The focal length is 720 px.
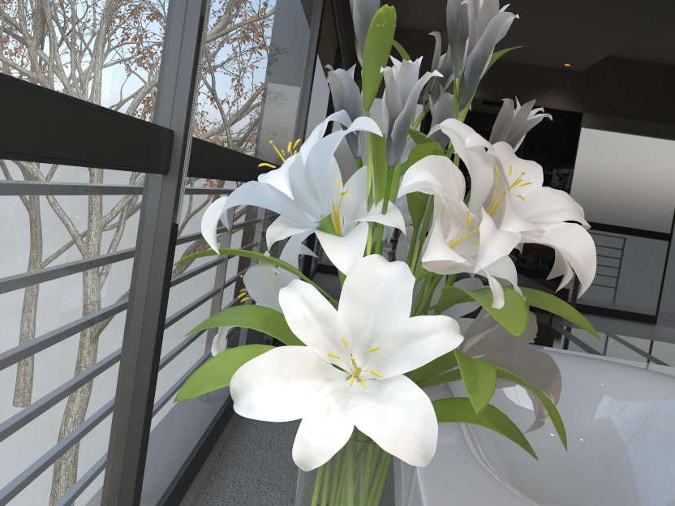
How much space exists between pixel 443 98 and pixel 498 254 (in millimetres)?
265

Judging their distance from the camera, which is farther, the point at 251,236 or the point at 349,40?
the point at 251,236

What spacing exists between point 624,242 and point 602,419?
5.34ft

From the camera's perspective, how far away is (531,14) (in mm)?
4005

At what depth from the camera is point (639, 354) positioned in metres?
4.14

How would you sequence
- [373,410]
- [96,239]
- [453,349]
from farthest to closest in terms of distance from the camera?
[96,239] → [453,349] → [373,410]

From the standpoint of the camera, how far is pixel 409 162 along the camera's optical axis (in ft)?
2.65

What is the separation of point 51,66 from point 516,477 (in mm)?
7937

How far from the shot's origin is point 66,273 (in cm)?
307

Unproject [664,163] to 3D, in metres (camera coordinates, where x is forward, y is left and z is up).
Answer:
(4.05, -1.82, 0.50)

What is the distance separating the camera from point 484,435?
2643mm

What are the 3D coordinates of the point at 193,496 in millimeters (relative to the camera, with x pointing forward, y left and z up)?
(2256, 449, -759)

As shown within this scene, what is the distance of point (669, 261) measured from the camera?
4.09 meters

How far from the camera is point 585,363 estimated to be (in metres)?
2.83

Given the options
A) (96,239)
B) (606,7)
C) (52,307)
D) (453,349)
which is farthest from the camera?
(96,239)

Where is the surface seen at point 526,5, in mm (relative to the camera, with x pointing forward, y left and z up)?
(4005, -1054, 1385)

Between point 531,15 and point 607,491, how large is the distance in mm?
2588

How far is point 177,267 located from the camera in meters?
7.58

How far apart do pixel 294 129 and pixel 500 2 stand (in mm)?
2121

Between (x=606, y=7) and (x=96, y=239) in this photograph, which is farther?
(x=96, y=239)

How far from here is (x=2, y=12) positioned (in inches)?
333

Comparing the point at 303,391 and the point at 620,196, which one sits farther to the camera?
the point at 620,196

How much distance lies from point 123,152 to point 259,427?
1.99 metres
